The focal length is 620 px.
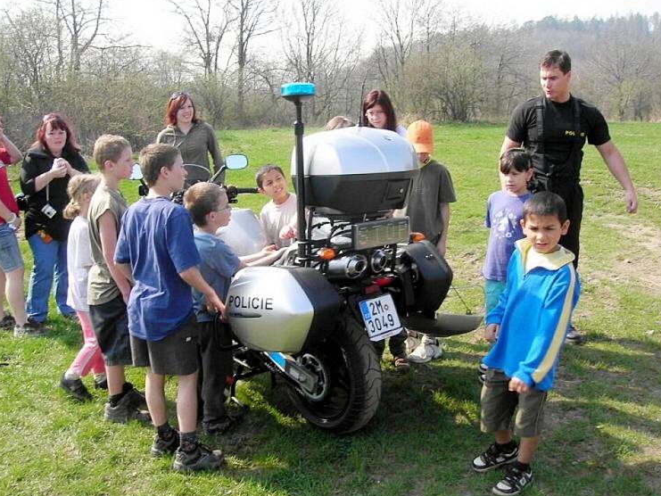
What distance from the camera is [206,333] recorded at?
3315 millimetres

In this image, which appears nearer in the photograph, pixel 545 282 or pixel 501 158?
pixel 545 282

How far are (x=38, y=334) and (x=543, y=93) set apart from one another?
13.7ft

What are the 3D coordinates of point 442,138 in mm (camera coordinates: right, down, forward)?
(3515, -3419, 19376)

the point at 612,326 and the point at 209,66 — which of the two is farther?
the point at 209,66

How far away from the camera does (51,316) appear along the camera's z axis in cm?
524

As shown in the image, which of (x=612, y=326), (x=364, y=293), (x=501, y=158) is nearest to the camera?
(x=364, y=293)

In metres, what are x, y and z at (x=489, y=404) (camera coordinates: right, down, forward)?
(0.72, 0.71, 2.81)

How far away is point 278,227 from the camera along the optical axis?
12.6 feet

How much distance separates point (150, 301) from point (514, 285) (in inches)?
64.7

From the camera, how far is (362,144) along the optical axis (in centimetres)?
297

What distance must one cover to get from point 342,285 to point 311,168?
23.9 inches

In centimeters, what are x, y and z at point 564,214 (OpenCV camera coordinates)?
(100, -14, 266)

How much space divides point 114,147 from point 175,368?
49.6 inches

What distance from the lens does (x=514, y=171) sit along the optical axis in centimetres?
365

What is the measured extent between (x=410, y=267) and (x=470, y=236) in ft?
15.2

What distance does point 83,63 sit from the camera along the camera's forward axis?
54.8 ft

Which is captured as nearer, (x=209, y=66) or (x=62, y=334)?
(x=62, y=334)

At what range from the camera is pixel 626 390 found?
3738 millimetres

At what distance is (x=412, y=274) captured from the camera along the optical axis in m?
3.26

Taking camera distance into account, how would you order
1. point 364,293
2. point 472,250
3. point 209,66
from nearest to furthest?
point 364,293 < point 472,250 < point 209,66

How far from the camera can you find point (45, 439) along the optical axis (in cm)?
331

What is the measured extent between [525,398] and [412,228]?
1.80 m
